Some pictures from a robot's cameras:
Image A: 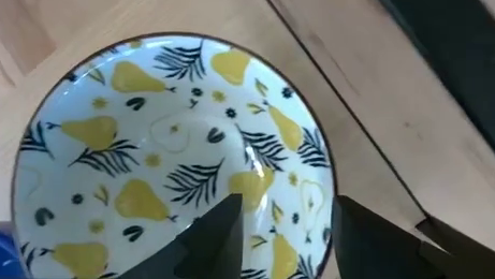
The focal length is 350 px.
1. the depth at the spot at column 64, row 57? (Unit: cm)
21.9 centimetres.
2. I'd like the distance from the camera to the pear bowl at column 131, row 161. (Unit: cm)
15.5 centimetres.
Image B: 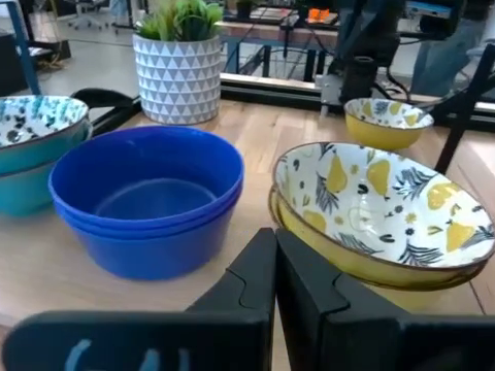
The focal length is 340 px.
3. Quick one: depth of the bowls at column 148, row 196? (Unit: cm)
26.8 centimetres.
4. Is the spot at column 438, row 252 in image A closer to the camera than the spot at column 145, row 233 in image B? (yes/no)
Yes.
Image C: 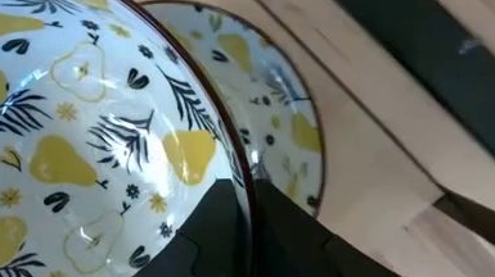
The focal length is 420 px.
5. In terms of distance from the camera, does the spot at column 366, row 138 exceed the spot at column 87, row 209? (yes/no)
Yes.
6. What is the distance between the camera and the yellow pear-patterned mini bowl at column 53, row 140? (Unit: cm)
15.1 centimetres.
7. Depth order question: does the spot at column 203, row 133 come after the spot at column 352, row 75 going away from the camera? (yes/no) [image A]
No.
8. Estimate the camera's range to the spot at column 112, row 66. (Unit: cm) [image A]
12.2 centimetres.
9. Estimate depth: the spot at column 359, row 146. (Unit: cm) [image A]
19.1 centimetres.
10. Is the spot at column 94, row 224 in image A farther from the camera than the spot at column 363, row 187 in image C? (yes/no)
No.
